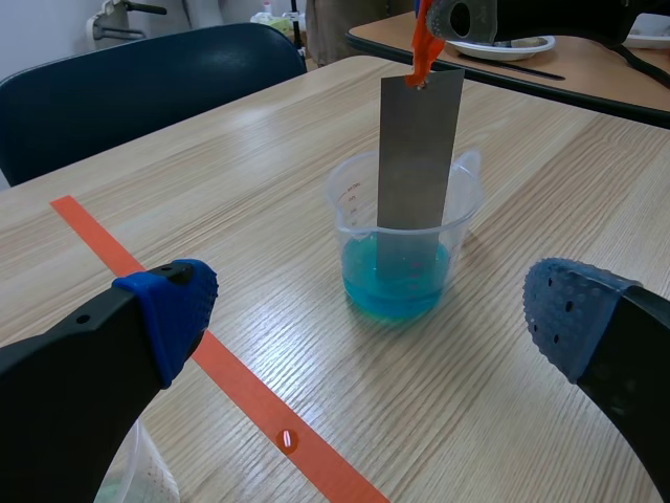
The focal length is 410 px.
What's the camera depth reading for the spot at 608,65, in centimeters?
61.6 centimeters
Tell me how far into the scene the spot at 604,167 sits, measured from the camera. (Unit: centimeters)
41.3 centimeters
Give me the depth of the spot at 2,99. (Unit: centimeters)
44.9 centimeters
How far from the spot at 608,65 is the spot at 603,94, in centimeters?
12.9 centimeters
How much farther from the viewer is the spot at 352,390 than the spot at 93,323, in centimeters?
17.1 centimeters
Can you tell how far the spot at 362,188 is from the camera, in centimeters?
28.8 centimeters
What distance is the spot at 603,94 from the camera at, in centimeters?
53.4 centimeters
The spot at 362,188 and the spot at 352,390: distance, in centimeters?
13.5 centimeters
